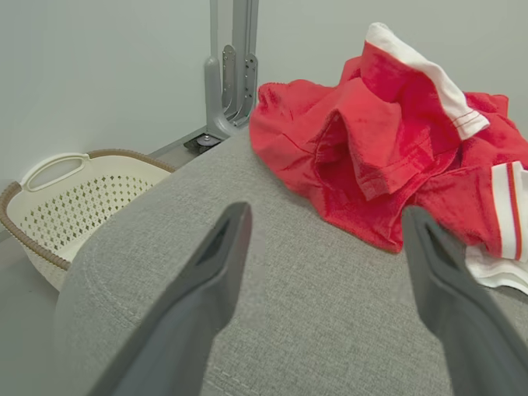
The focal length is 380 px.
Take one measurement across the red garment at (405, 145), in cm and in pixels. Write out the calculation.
True span: about 13.3 cm
Edge pixels: (353, 234), (446, 76)
Apparent span = sqrt((446 - 353)^2 + (234 - 76)^2) = 183 px
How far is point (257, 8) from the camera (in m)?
0.870
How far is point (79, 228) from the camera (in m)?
0.635
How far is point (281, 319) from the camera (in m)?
0.211
